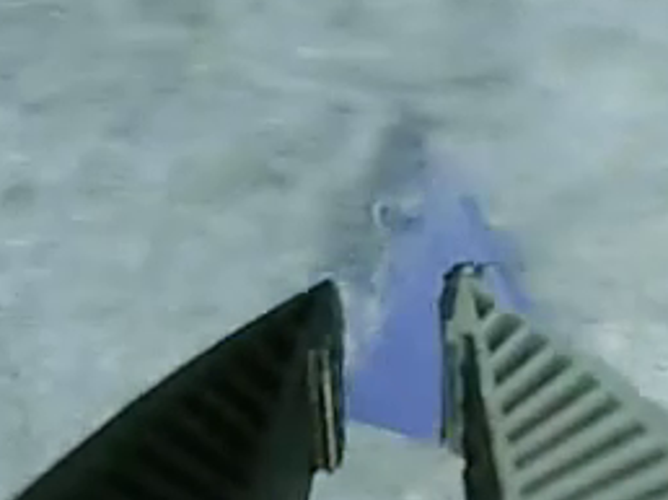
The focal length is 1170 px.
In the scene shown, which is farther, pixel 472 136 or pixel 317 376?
pixel 472 136

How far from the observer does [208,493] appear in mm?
102

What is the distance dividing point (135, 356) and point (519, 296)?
6.1cm

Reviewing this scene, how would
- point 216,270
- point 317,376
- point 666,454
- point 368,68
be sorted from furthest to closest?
point 216,270 → point 368,68 → point 317,376 → point 666,454

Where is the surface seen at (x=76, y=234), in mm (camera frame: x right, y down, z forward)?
(-39, -2, 178)

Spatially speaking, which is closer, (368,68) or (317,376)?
(317,376)

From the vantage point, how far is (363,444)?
19.5cm

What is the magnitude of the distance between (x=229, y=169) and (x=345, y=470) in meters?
0.059

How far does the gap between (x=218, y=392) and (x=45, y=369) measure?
0.086 meters

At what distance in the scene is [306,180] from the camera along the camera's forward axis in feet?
0.554

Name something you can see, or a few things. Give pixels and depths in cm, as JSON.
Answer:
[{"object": "blue triangle", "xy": [415, 317], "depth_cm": 18.0}]

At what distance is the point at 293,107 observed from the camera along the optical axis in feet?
0.534

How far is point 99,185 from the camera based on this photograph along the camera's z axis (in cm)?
17.3

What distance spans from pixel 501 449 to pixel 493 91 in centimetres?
7.0

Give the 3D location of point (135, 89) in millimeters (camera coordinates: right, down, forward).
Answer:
(-28, -22, 164)

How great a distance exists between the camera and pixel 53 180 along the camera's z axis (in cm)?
17.4

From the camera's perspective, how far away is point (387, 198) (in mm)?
169

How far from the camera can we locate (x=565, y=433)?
0.102m
